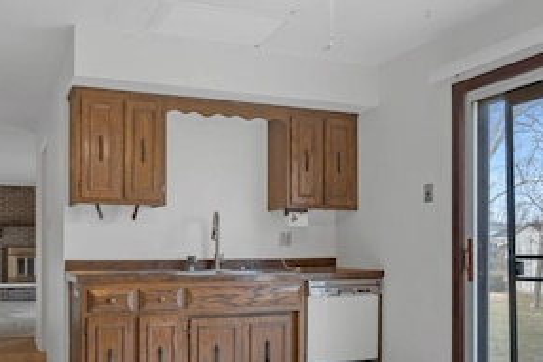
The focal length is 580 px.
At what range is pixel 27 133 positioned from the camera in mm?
6972

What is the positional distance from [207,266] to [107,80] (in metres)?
1.62

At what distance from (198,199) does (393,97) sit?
1659mm

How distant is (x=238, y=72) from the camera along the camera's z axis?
13.9ft

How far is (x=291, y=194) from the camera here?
15.1ft

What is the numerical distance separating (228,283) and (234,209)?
91 cm

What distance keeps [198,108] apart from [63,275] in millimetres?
1592

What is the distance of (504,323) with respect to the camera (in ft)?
11.9

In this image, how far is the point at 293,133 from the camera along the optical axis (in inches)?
184

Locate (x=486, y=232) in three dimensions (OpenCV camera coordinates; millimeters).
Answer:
(1326, 337, 3801)

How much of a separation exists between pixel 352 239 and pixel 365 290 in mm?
551

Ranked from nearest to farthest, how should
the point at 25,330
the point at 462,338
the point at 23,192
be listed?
1. the point at 462,338
2. the point at 25,330
3. the point at 23,192

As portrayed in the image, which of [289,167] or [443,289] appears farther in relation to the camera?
[289,167]

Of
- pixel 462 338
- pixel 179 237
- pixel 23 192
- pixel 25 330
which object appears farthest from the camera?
pixel 23 192

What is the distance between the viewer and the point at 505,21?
3.68 metres

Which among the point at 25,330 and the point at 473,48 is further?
the point at 25,330

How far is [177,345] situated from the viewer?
375 centimetres

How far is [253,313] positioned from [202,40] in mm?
1898

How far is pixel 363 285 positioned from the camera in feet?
14.6

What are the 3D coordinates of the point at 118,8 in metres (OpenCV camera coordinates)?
(-0.91, -1.01, 3.52)

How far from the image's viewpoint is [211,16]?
3.65 meters

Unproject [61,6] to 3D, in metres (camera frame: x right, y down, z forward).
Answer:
(-1.24, -1.01, 3.46)

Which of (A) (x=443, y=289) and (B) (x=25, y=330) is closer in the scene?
(A) (x=443, y=289)
